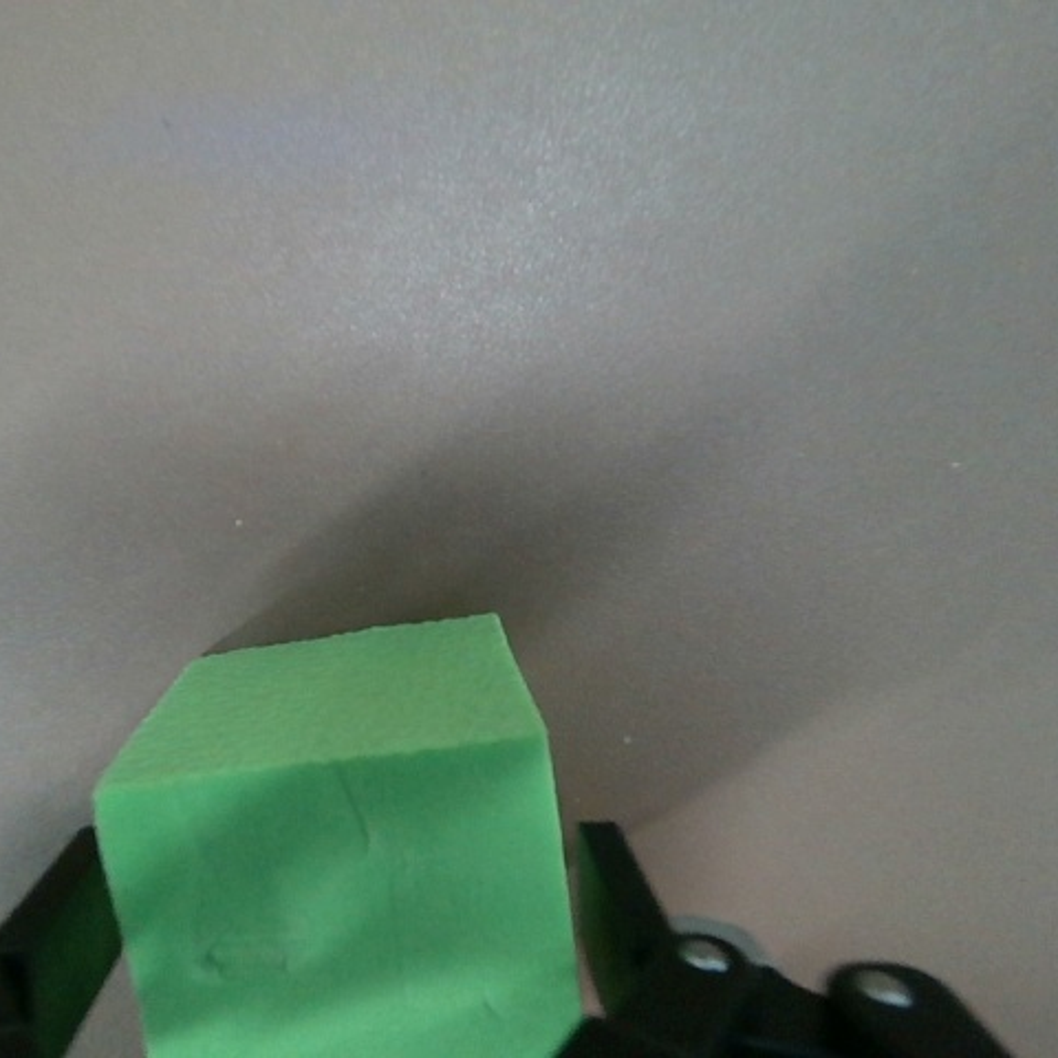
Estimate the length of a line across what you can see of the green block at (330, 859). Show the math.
Physical size ≈ 6.0 cm
Endpoints: (111, 887), (559, 830)
Size in the image = √((559 − 111)² + (887 − 830)²) = 452 px
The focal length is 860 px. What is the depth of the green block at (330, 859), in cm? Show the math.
Depth = focal length × physical size / size in the image = 860 × 6.0 / 452 = 11.4 cm
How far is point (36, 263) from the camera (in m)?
0.157
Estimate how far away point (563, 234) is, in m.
0.156
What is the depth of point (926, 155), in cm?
15.4
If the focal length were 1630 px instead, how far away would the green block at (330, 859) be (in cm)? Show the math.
Depth = focal length × physical size / size in the image = 1630 × 6.0 / 452 = 21.6 cm
